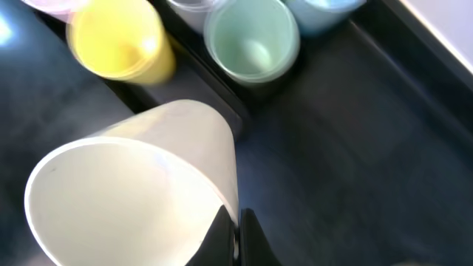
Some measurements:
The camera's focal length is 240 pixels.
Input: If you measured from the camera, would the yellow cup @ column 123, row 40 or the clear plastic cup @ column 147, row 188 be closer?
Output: The clear plastic cup is nearer.
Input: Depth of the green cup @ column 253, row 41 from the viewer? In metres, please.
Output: Close to 0.264 m.
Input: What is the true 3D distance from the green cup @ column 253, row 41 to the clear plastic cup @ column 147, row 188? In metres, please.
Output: Around 0.199 m.
